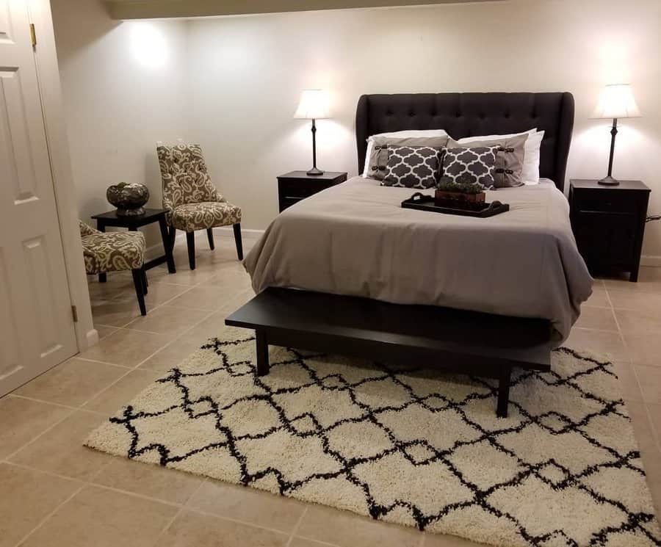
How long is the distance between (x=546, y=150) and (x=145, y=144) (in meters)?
3.41

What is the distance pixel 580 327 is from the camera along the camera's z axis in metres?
3.58

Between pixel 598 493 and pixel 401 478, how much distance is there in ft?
2.33

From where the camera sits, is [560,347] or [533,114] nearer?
[560,347]

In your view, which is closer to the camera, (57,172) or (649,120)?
(57,172)

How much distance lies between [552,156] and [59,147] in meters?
3.67

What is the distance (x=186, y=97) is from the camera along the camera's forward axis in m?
5.61

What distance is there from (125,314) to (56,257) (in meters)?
0.91

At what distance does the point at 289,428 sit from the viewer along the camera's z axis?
2506mm

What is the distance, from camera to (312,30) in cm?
512

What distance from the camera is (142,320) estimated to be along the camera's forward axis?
377cm

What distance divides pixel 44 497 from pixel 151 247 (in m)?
3.35

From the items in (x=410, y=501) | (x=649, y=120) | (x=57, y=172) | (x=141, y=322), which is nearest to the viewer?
(x=410, y=501)

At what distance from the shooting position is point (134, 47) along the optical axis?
4793mm

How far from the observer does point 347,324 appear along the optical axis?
279 centimetres

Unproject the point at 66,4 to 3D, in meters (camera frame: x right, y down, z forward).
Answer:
(-1.87, -1.90, 4.06)

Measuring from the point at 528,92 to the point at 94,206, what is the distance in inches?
141

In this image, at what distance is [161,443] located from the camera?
2.42m

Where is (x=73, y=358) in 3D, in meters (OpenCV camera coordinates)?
(-1.43, 0.48, 3.21)

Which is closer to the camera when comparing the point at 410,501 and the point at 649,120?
the point at 410,501

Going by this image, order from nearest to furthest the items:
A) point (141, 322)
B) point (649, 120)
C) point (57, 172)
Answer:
point (57, 172) < point (141, 322) < point (649, 120)

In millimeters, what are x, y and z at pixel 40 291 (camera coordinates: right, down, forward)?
(-1484, 94, 2941)

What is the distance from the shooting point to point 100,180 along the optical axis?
455 centimetres
